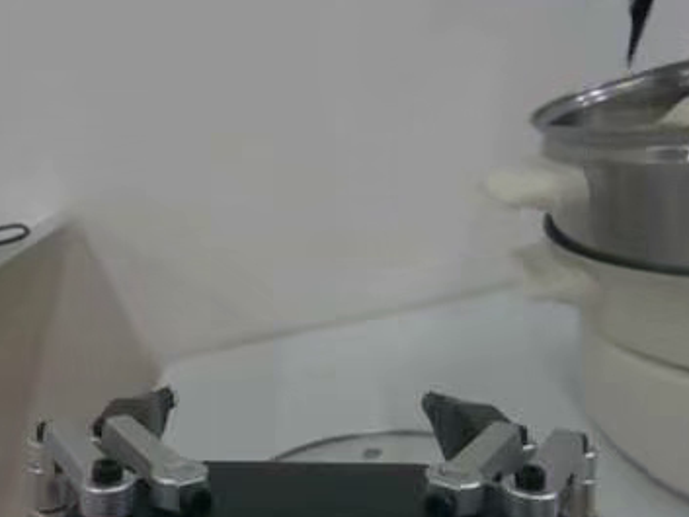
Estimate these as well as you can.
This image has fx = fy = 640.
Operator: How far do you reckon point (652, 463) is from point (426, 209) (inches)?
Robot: 14
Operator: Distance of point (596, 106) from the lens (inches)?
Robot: 18
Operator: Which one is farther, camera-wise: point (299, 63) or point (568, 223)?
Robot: point (299, 63)
